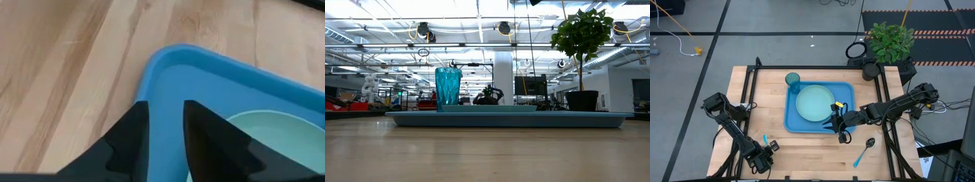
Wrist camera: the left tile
- What is the forward (approach-axis) distance from the jaw tips to the tray located at 179,69? Use a full sentence.
- Only counting the approach direction, the tray located at 179,69 is forward of the fingertip plane by 10.7in.
- Exercise: find the lateral displacement from the fingertips to the tray located at 179,69. Use a full sentence.
- The horizontal offset in the image from the tool tip to the tray located at 179,69 is 1.9in right.
